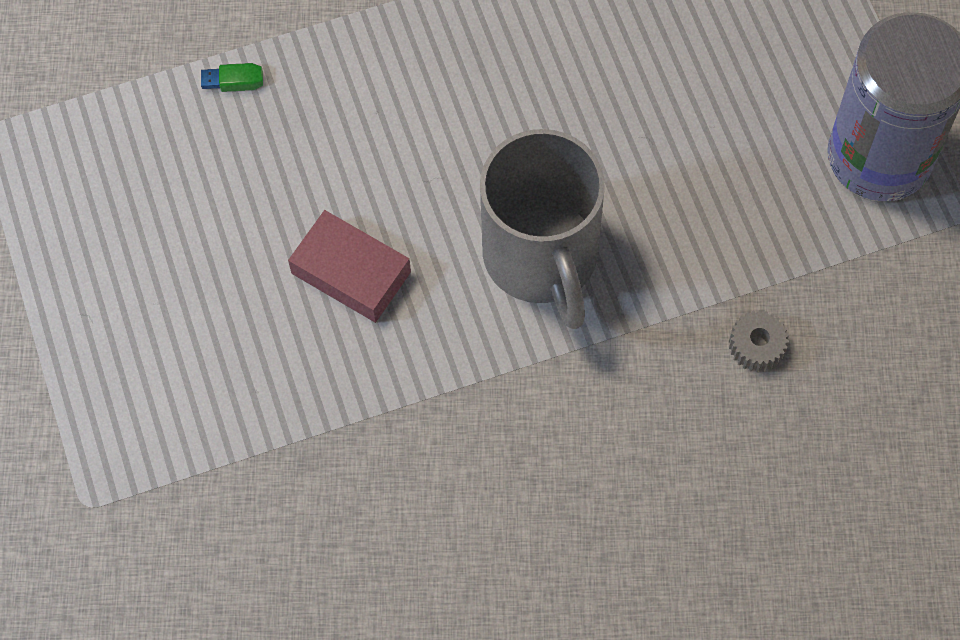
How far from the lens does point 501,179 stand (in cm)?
116.0

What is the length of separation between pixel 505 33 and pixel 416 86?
0.225ft

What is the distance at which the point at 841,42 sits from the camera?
1.250m

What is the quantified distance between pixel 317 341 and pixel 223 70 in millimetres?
192

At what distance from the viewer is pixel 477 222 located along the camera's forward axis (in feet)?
3.959

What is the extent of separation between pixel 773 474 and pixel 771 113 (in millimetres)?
238

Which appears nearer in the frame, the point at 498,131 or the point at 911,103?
the point at 911,103

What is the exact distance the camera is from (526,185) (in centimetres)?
118.8

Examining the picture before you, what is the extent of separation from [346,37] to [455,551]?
1.144 feet

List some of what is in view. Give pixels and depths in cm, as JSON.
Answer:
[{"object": "gear", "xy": [758, 329], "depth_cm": 116.5}, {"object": "block", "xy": [350, 266], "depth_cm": 117.4}]

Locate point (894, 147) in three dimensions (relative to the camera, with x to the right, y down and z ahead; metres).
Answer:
(0.241, -0.100, 1.137)

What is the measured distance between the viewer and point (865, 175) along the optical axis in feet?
3.868

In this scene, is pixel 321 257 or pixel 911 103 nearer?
pixel 911 103

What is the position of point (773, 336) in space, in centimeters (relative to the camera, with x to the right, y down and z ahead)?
(17.4, 1.0, 116.0)

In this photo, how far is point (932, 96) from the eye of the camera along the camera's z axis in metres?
1.097

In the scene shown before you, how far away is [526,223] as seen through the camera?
1201mm

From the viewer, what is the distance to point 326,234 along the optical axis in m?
1.183
